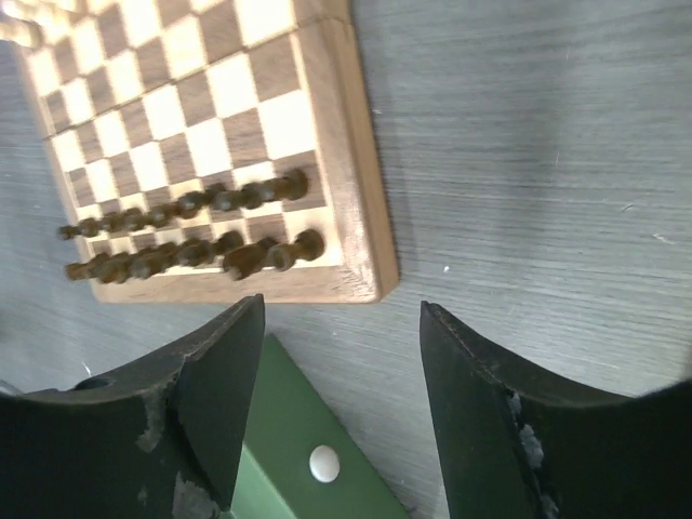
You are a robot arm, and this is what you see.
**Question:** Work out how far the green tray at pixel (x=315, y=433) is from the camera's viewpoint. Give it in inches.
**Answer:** 11.0 inches from the camera.

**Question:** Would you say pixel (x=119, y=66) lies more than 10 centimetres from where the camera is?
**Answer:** yes

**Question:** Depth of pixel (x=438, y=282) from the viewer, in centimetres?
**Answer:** Maybe 23.2 centimetres.

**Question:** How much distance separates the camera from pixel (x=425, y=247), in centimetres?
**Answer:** Its depth is about 23.1 centimetres.

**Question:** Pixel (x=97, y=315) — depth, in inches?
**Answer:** The camera is 17.0 inches from pixel (x=97, y=315).

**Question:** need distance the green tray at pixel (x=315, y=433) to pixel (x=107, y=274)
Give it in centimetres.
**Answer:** ~19.2 centimetres

